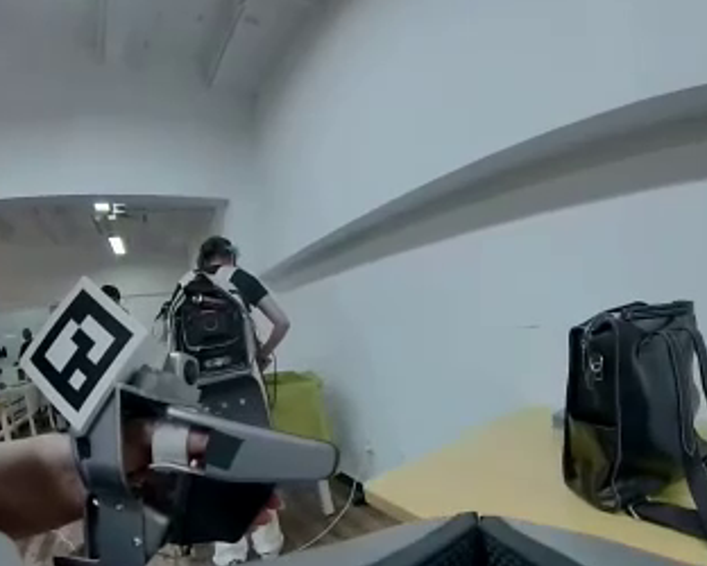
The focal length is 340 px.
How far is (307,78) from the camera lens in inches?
82.70

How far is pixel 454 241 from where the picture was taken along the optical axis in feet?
3.919

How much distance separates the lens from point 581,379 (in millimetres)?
393

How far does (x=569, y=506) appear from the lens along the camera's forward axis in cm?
36.0

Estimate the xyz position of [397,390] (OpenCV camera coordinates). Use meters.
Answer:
(0.184, 0.484, 1.509)

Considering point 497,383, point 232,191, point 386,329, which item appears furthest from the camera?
point 232,191

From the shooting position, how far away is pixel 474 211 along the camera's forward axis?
1111 mm

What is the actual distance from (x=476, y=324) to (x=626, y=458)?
0.798m

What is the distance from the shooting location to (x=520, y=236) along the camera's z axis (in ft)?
3.118

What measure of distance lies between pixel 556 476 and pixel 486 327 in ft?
2.139

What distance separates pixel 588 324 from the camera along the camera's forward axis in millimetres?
397

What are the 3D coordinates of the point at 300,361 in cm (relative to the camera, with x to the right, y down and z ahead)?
(-39.7, 55.0, 252.9)

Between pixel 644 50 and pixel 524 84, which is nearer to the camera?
pixel 644 50

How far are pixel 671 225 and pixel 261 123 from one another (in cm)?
291.4

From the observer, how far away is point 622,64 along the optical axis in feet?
1.881

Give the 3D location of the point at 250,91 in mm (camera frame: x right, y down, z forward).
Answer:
(-958, -1653, 3034)

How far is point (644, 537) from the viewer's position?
0.769 feet

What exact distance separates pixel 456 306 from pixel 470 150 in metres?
0.528

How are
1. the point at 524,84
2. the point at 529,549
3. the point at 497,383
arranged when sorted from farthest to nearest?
the point at 497,383
the point at 524,84
the point at 529,549

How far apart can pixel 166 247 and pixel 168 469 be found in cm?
363.4

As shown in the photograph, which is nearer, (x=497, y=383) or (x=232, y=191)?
(x=497, y=383)

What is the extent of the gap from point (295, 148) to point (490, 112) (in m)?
1.491

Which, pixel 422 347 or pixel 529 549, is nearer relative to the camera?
pixel 529 549
